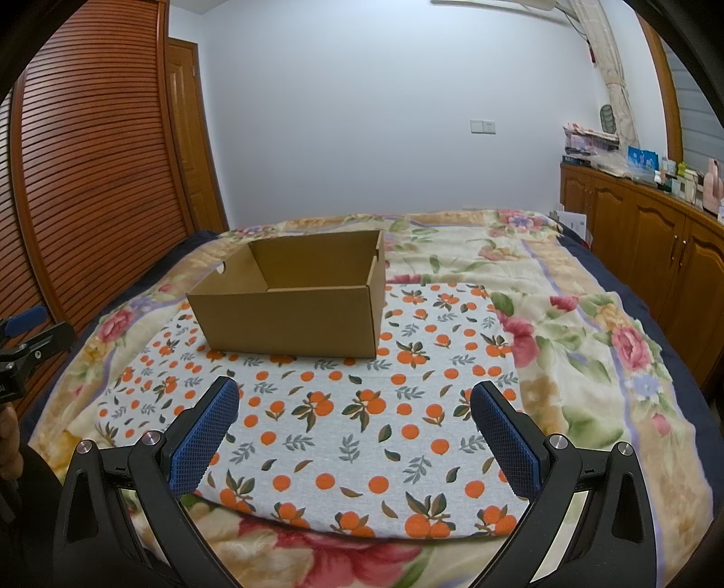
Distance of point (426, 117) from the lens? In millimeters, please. 1475 mm.
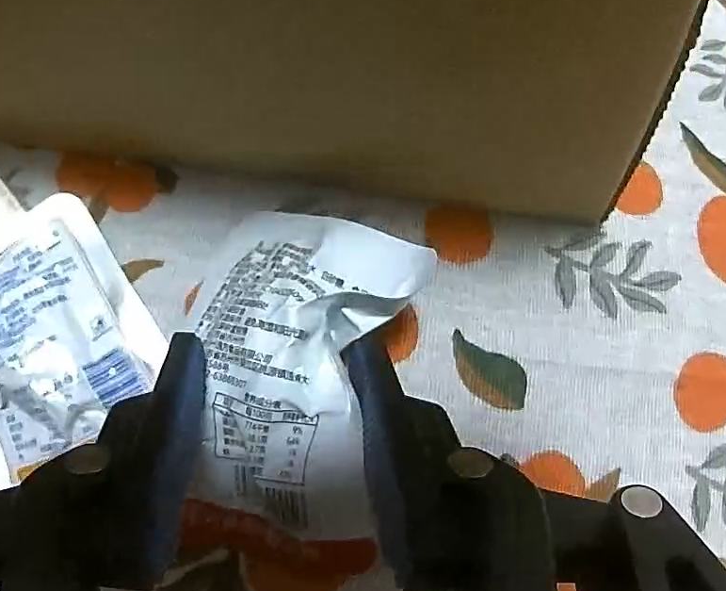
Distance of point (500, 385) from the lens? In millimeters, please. 139 mm.
